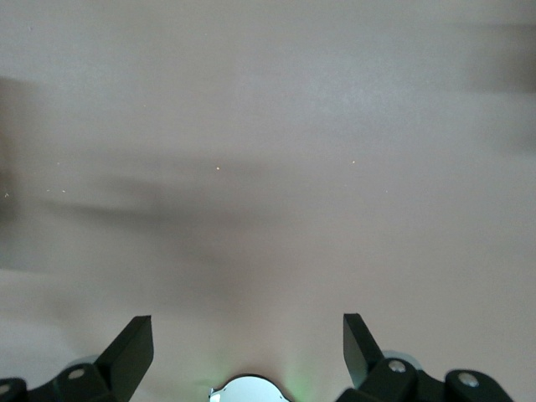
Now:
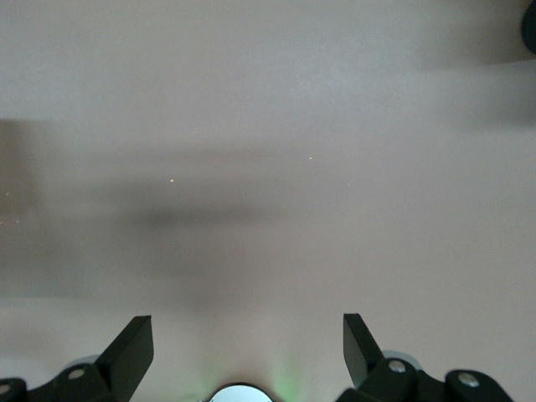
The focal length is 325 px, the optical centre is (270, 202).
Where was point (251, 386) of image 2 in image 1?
[263, 378]
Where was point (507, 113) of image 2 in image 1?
out of view
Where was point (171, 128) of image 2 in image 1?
[223, 117]
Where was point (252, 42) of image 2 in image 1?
[312, 45]
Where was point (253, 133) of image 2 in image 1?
[300, 131]
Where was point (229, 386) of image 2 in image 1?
[241, 377]
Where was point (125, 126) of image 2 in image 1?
[179, 110]
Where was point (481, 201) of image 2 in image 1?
[509, 221]
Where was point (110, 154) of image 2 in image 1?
[161, 135]
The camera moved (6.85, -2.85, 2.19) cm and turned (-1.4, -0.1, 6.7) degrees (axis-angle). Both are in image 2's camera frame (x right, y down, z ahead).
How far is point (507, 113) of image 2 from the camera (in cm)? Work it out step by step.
In image 1: out of view, so can't triangulate
Depth ≈ 52.3 cm
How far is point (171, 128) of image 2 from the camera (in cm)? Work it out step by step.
In image 1: (223, 117)
Lens distortion: small
Without the rotation = (223, 117) rotated by (1.4, 0.1, -6.7) degrees = (213, 115)
Parallax in x = 213 - 171 = 42 px
Pixels from centre = 213 - 270 = -57 px
Depth = (focal length × move right - pixels from centre × move ahead) / parallax = (325 × 6.85 - (-57) × 2.19) / 42 = (2226.25 - (-124.83)) / 42 = 2351.08 / 42 = 56.0 cm
